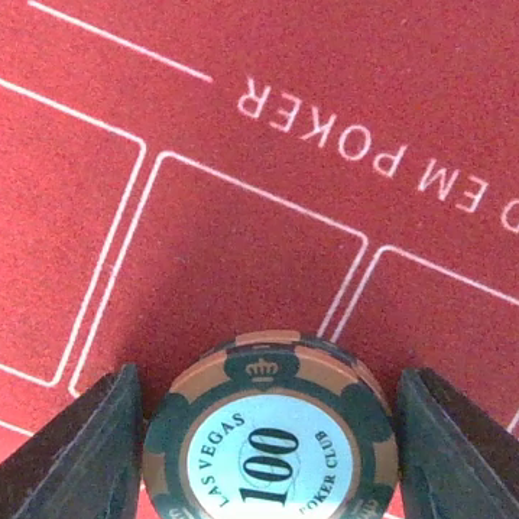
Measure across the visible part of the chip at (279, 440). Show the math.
True size: about 3.8 cm
Endpoints: (145, 440), (393, 440)
Size in pixels = 393 - 145 = 248 px
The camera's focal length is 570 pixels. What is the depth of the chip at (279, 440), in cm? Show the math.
Distance from the camera = focal length * true size / size in pixels = 570 * 3.8 / 248 = 8.7 cm
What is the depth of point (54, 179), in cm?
8.8
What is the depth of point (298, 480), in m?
0.09
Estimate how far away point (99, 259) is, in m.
0.09
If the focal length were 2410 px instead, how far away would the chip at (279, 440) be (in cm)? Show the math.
Distance from the camera = focal length * true size / size in pixels = 2410 * 3.8 / 248 = 36.9 cm
